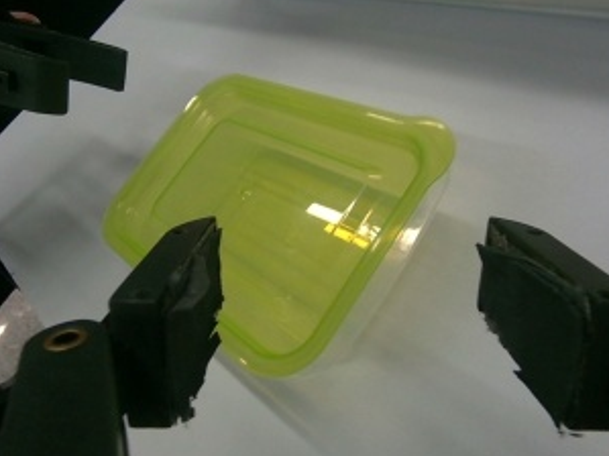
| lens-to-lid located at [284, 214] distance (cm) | 24 |
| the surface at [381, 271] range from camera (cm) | 20 |
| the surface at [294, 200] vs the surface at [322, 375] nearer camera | surface at [322, 375] |
